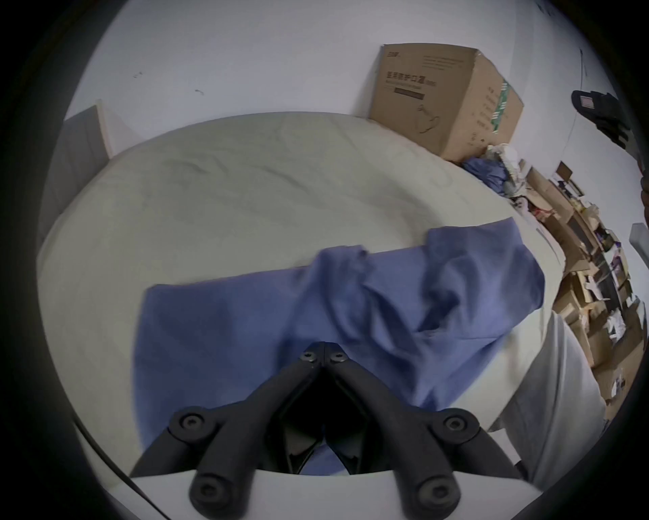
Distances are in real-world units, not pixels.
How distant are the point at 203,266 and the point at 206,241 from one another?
1.42 inches

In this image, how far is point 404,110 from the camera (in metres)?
0.664

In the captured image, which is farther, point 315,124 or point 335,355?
point 315,124

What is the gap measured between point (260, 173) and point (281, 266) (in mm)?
199

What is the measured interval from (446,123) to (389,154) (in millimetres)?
372

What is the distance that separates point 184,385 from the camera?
9.0cm

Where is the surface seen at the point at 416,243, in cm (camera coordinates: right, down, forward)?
(11.7, -2.2, 22.6)

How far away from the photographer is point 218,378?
10.0cm

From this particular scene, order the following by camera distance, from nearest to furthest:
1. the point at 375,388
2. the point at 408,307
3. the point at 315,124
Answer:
1. the point at 375,388
2. the point at 408,307
3. the point at 315,124

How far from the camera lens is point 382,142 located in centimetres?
51.5

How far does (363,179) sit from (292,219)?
170 millimetres

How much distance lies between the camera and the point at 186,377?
9.4 centimetres

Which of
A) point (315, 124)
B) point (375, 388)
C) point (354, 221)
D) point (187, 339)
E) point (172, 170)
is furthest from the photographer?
point (315, 124)

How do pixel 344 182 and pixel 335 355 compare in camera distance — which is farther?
pixel 344 182

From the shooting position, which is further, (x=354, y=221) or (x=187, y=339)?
(x=354, y=221)

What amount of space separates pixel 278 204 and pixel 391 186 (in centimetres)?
20.4

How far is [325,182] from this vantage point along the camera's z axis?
28.7cm

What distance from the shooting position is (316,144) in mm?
412

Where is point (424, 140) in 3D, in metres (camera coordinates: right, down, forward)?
(0.415, -0.502, 0.631)

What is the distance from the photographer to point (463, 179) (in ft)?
1.514

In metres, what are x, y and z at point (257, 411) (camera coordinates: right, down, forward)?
(-0.023, 0.051, 0.049)

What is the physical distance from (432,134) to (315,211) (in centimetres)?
71.4

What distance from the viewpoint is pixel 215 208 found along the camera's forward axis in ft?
0.726
